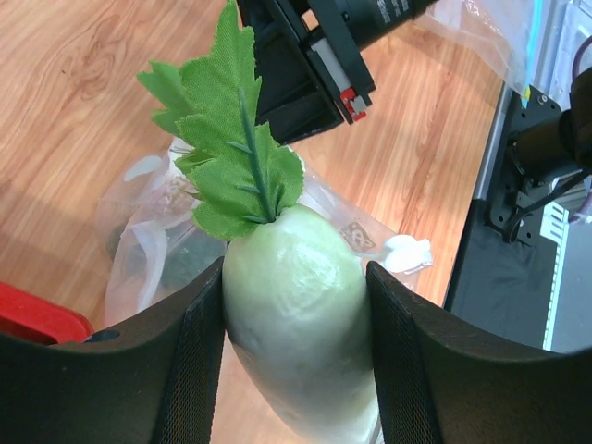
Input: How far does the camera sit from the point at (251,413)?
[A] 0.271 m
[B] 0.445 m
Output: [A]
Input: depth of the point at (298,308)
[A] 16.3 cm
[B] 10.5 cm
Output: [B]
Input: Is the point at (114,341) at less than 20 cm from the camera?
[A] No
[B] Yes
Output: [B]
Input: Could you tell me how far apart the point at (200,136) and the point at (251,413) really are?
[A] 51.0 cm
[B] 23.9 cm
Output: [B]
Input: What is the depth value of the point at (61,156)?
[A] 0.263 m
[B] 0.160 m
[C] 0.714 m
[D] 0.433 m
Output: [A]
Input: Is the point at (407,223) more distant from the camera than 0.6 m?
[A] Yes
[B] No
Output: [B]
